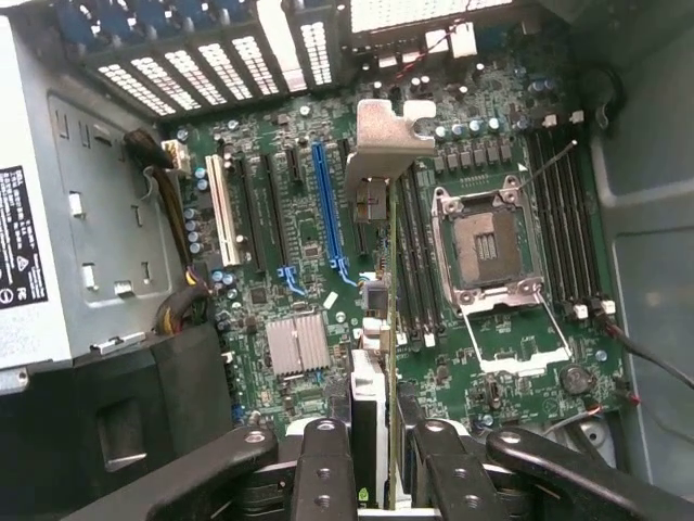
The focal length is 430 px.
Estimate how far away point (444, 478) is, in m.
0.08
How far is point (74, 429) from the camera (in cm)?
19.3
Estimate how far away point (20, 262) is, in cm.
19.9
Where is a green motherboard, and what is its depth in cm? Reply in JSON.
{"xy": [500, 100], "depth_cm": 33.1}
